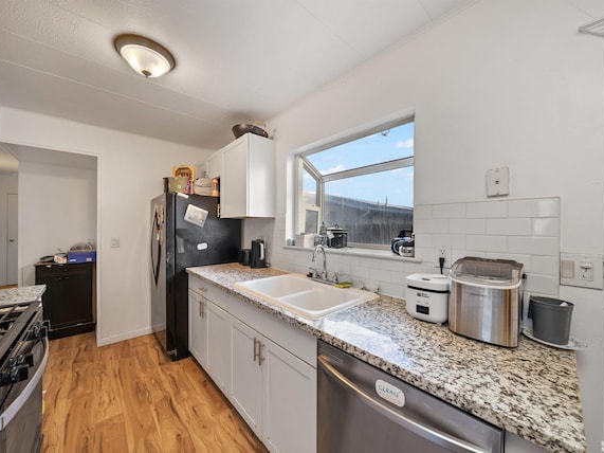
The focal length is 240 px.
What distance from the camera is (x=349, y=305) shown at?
128 cm

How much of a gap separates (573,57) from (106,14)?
7.02 feet

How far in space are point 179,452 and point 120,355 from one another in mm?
1577

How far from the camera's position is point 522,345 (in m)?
0.85

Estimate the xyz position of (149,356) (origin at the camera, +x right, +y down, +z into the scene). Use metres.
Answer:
(-1.53, 1.30, 2.47)

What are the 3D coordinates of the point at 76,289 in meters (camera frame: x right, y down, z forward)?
(-2.67, 0.75, 2.93)

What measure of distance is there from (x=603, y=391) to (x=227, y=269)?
2330 millimetres

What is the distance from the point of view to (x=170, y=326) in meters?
2.39

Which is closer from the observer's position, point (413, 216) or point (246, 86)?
point (413, 216)

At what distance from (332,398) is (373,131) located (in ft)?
5.37

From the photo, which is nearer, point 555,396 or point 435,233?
point 555,396

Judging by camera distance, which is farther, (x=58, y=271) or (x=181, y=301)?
(x=58, y=271)

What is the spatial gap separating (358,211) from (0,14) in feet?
7.69

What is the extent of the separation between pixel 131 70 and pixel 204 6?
34.7 inches

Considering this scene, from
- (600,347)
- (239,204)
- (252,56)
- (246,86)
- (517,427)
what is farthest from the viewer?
(239,204)

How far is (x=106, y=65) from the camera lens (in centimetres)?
167

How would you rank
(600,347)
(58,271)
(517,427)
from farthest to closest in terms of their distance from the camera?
(58,271)
(600,347)
(517,427)

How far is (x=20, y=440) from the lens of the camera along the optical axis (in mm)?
926

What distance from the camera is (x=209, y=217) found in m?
2.55

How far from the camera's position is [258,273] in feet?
7.06

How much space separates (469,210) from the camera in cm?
117

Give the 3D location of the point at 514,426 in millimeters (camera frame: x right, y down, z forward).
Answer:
(460, 431, 518)

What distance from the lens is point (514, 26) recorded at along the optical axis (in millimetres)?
1053
